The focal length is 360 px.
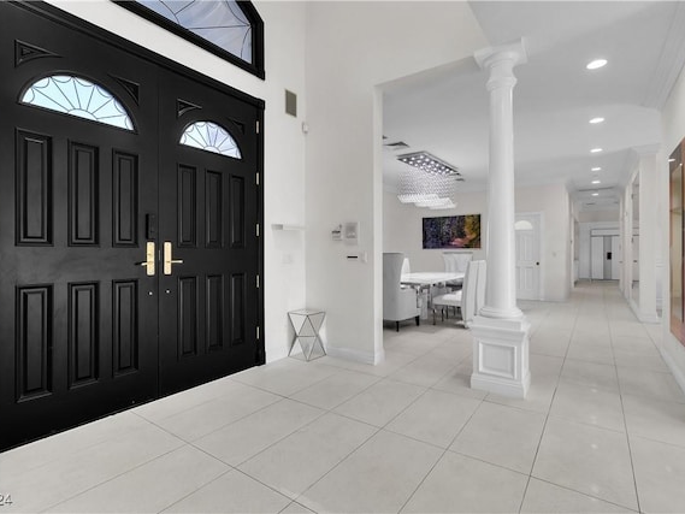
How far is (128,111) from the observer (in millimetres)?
2677

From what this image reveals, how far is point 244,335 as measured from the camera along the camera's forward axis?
3.58 meters

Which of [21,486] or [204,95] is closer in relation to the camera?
[21,486]

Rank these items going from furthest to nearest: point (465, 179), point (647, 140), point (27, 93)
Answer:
1. point (465, 179)
2. point (647, 140)
3. point (27, 93)

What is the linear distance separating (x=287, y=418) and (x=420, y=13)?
381 centimetres

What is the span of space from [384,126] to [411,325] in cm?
311

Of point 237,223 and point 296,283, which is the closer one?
point 237,223

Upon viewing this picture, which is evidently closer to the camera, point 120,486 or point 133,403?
point 120,486

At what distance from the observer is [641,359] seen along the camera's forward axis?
411cm

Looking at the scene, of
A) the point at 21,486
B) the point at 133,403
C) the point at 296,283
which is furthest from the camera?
the point at 296,283

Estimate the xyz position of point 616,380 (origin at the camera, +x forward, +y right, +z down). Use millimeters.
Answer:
(3414, 2506, 1136)

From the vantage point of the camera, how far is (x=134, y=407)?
8.79 feet

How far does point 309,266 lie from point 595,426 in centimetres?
293

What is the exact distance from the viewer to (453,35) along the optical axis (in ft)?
11.0

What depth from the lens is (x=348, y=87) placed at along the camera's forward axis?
3986 millimetres

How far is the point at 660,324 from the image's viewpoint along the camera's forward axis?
5991 millimetres

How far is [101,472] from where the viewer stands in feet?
6.17

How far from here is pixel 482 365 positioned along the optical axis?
316cm

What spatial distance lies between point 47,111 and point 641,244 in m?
8.18

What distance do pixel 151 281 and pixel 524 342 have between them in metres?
3.07

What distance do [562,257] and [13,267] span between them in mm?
9728

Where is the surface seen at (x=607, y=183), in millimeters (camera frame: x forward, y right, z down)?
(9434, 6686, -1860)

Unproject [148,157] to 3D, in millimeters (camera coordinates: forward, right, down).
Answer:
(2779, -1527, -785)
